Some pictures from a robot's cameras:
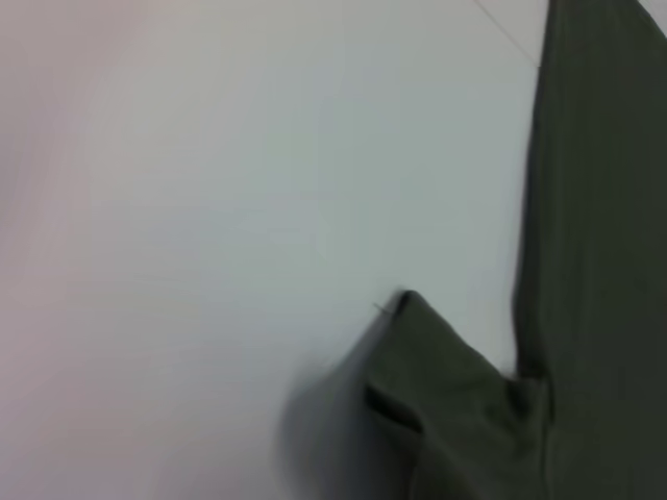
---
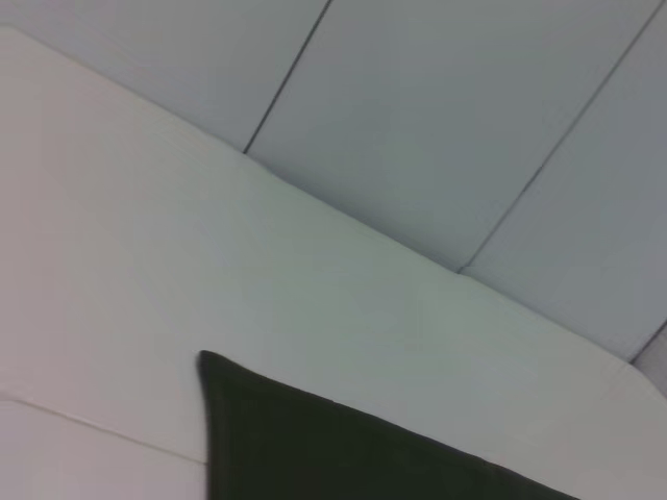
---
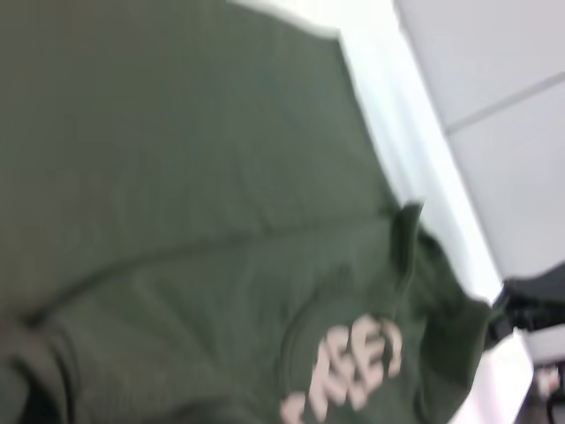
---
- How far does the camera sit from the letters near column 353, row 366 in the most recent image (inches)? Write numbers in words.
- Seventeen inches.
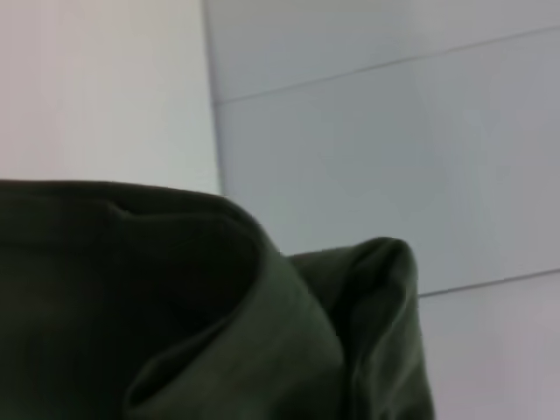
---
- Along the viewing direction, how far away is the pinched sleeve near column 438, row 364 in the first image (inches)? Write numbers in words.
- Eleven inches.
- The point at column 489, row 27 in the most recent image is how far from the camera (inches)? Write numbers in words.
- Thirty-three inches.
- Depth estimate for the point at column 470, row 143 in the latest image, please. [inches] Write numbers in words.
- Thirty-two inches.
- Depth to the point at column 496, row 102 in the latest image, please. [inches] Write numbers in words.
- Thirty-two inches.
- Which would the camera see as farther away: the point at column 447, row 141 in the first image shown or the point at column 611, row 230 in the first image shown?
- The point at column 611, row 230 in the first image shown.
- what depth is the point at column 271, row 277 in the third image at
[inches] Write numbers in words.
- Fifteen inches.
